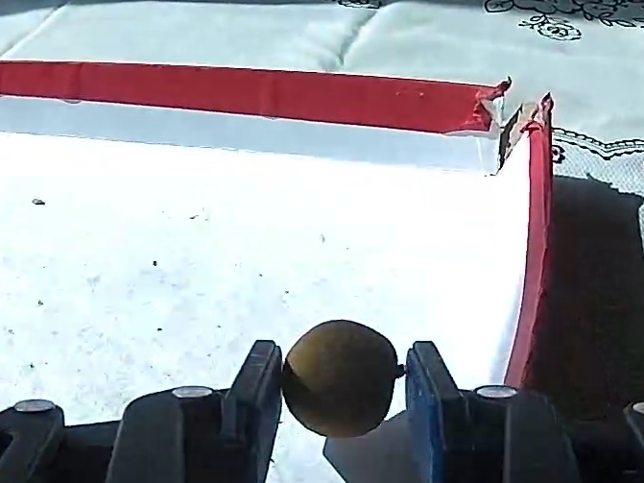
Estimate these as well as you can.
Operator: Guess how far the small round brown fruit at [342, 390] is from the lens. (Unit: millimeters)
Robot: Approx. 127 millimeters.
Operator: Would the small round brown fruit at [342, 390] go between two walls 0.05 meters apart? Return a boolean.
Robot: True
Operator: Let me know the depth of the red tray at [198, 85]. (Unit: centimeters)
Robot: Approx. 28 centimeters.
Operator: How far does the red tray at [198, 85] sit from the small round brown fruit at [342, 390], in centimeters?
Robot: Approx. 18 centimeters.
